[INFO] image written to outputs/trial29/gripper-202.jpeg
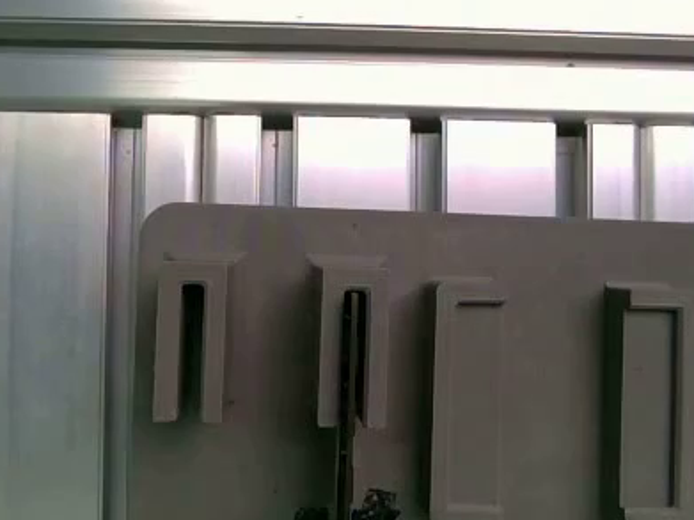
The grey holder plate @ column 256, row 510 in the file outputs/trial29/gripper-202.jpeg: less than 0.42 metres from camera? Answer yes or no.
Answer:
yes
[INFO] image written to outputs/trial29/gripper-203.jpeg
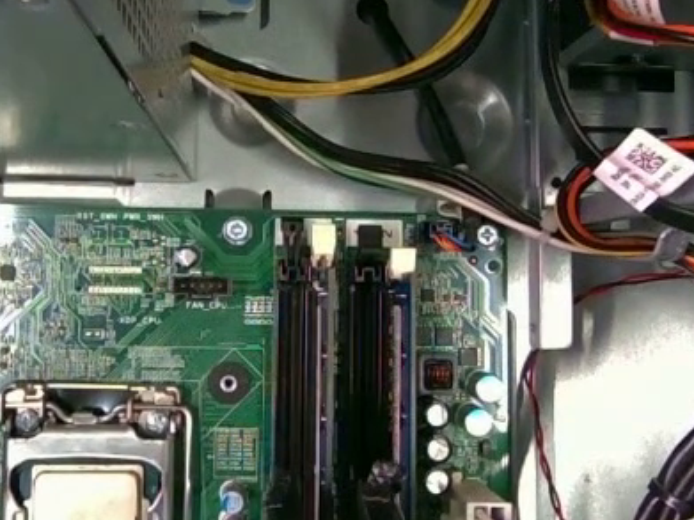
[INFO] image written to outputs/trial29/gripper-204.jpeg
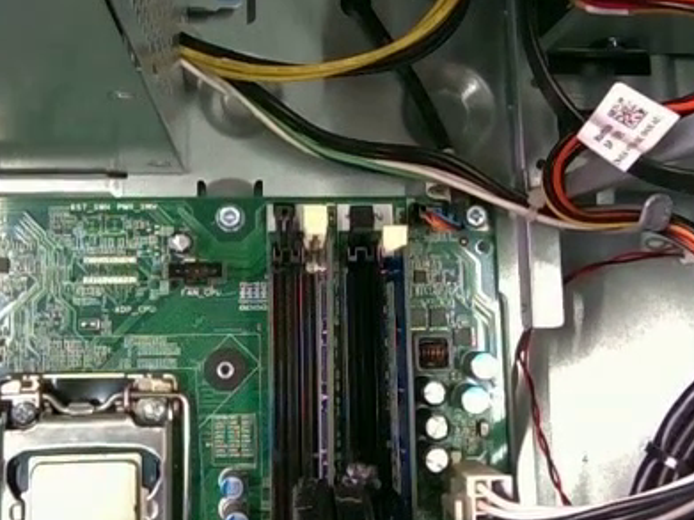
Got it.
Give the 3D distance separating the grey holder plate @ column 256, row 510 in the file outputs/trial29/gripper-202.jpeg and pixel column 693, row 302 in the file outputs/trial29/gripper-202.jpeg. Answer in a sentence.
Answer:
The segment joining the grey holder plate @ column 256, row 510 in the file outputs/trial29/gripper-202.jpeg and pixel column 693, row 302 in the file outputs/trial29/gripper-202.jpeg has a length of 0.120 metres.
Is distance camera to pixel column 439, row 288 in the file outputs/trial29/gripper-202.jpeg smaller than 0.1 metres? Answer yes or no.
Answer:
no
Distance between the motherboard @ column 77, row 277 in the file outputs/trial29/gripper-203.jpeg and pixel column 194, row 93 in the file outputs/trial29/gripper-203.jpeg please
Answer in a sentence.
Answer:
The direct distance between the motherboard @ column 77, row 277 in the file outputs/trial29/gripper-203.jpeg and pixel column 194, row 93 in the file outputs/trial29/gripper-203.jpeg works out to 0.064 metres.
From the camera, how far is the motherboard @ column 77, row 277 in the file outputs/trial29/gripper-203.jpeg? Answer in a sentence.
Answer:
The motherboard @ column 77, row 277 in the file outputs/trial29/gripper-203.jpeg lies at roughly 0.195 metres from the camera.
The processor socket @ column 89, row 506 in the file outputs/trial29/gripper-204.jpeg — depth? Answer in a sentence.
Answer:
From where the picture was taken, the processor socket @ column 89, row 506 in the file outputs/trial29/gripper-204.jpeg is about 0.185 metres away.
